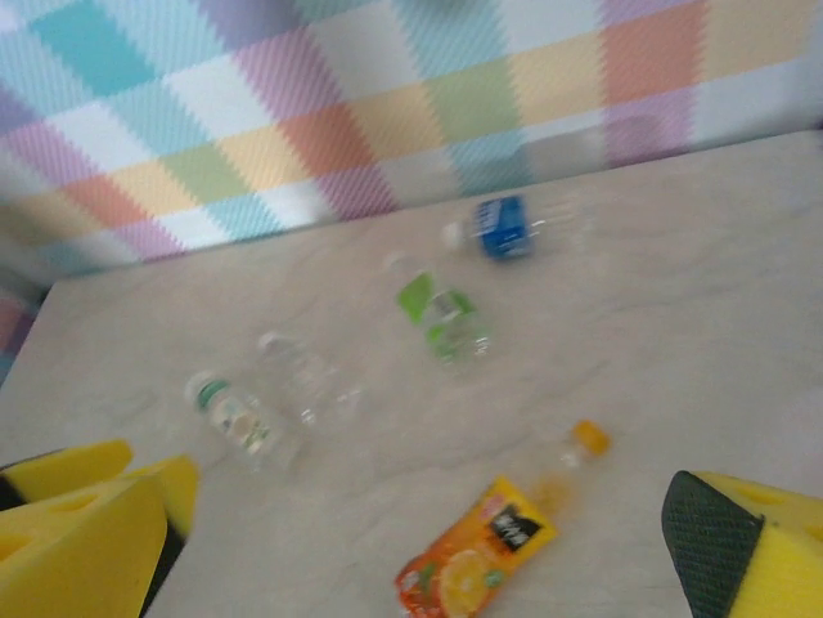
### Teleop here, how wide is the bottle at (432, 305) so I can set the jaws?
56 millimetres wide.

